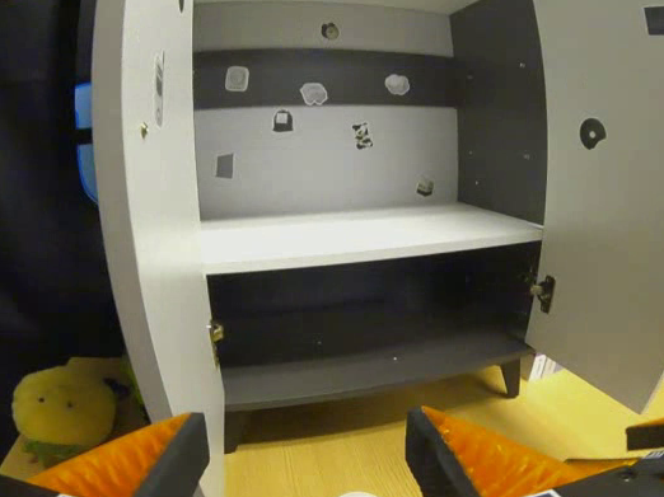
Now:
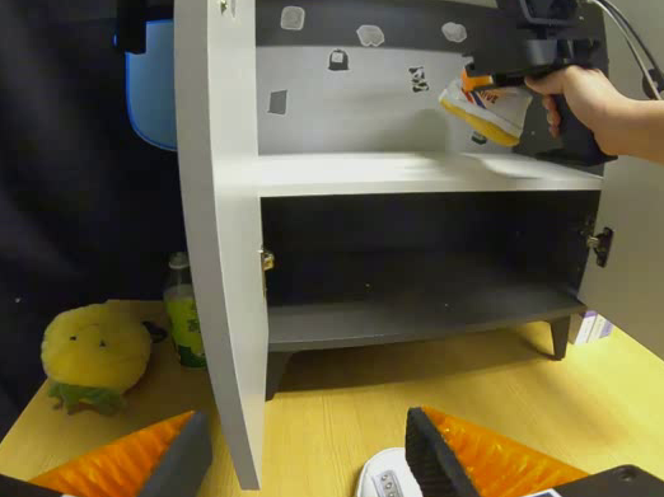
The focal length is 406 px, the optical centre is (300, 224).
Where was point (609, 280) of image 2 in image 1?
[554, 324]
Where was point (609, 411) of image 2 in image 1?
[564, 442]
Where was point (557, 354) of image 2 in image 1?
[511, 392]
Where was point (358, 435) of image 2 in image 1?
[319, 480]
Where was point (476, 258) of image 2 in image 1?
[424, 307]
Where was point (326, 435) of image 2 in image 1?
[289, 481]
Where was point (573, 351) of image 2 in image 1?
[526, 388]
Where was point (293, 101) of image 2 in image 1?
[239, 164]
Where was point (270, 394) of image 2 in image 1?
[230, 447]
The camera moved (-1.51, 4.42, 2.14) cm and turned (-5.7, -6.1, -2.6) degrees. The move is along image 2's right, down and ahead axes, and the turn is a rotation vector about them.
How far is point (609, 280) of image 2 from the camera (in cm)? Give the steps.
Match in image 1: (554, 324)
Lens distortion: too large to triangulate
Depth ≈ 41.6 cm
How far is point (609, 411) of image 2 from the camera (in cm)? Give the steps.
Match in image 1: (564, 442)
Lens distortion: too large to triangulate
Depth ≈ 38.3 cm
